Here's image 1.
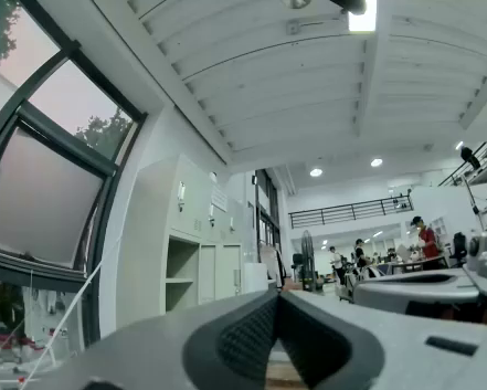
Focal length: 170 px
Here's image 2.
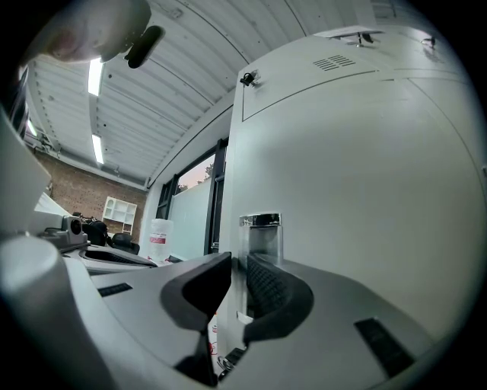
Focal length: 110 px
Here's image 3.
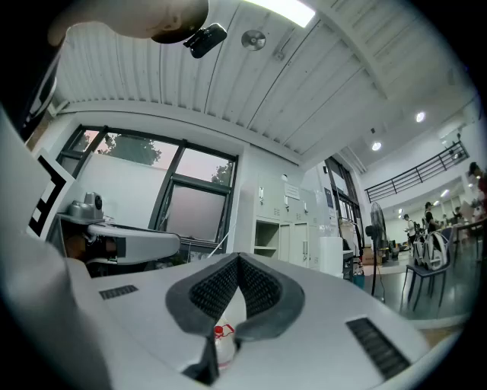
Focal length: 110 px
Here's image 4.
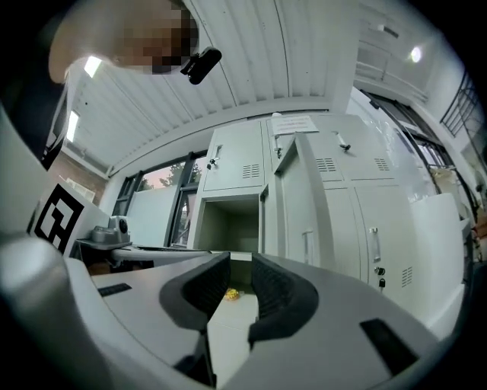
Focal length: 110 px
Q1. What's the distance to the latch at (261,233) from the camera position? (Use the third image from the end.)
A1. Approximately 0.11 m

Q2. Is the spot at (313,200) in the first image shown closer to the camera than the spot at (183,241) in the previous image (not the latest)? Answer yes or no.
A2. No

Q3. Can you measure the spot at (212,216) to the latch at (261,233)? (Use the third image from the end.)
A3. Approximately 1.18 m

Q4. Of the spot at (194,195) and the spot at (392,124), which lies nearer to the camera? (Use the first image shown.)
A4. The spot at (194,195)

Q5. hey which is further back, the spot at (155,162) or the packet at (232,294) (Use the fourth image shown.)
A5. The spot at (155,162)

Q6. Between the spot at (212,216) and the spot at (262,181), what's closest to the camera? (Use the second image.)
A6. The spot at (262,181)

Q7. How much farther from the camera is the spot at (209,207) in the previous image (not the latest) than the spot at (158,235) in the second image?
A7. 0.60 m

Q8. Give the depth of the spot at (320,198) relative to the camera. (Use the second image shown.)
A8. Approximately 0.10 m

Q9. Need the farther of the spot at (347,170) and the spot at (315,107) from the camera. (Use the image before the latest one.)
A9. The spot at (347,170)

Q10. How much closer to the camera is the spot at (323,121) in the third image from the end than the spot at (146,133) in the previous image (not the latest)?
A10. 1.34 m

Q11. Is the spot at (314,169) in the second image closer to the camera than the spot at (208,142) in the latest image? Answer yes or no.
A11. Yes

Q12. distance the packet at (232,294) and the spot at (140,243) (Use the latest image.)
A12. Approximately 1.98 m

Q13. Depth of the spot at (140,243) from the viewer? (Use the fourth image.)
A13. Approximately 1.46 m

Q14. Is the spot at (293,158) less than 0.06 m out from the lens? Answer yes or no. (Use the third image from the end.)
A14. No

